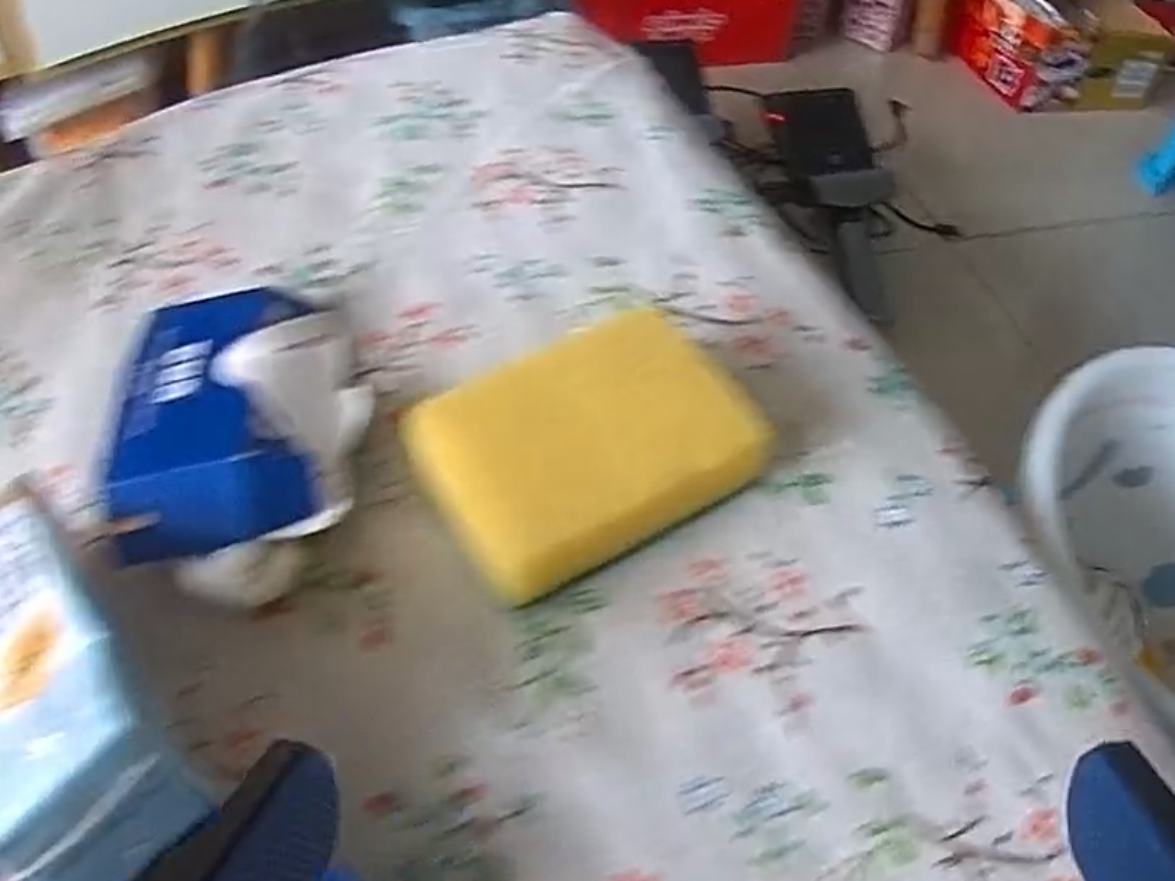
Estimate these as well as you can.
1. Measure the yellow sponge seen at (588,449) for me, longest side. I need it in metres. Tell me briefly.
I make the yellow sponge seen at (588,449) about 0.090 meters.
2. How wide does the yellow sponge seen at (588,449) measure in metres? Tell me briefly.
Just about 0.064 meters.
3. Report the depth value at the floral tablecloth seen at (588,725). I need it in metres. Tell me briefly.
0.229 meters.
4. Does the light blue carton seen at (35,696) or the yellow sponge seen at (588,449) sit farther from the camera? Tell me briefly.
Probably the yellow sponge.
